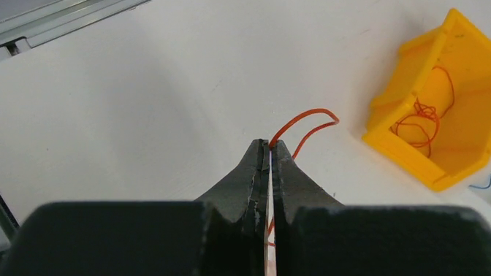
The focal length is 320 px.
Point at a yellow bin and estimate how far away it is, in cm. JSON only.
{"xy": [439, 109], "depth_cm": 42.9}
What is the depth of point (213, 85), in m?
0.35
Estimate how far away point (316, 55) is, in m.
0.40
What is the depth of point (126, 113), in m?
0.32
